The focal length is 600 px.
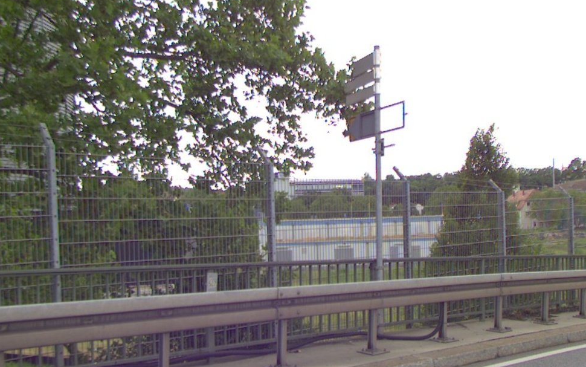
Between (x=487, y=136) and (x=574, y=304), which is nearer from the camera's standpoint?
(x=574, y=304)

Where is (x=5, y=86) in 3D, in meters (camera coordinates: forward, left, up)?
(7.50, 3.52, 1.13)

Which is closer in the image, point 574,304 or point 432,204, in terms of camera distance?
point 432,204

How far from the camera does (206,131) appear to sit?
11708 millimetres

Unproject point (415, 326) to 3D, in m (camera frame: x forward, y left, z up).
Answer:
(8.36, -1.75, -1.95)

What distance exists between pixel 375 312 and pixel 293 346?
881 inches

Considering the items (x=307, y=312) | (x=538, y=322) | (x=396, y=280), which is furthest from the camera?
(x=538, y=322)

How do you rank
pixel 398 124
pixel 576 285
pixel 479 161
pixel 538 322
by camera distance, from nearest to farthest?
1. pixel 398 124
2. pixel 538 322
3. pixel 576 285
4. pixel 479 161

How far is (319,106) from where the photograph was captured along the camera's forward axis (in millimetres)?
10737

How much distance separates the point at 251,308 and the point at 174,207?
4104 millimetres

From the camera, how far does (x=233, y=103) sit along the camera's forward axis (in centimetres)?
1005

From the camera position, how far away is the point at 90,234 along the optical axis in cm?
688

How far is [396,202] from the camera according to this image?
855cm

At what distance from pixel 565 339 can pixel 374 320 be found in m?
2.90

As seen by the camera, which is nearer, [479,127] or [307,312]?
[307,312]

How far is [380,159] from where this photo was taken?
7.74 m

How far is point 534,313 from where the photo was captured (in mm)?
10080

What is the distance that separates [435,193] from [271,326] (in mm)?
3143

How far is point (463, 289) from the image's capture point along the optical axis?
25.3ft

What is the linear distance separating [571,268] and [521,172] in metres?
3.27

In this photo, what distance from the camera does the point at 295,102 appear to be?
10.7 meters

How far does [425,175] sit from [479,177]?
5759 millimetres

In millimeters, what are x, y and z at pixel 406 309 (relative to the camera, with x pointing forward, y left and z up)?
(8211, -1579, -1680)
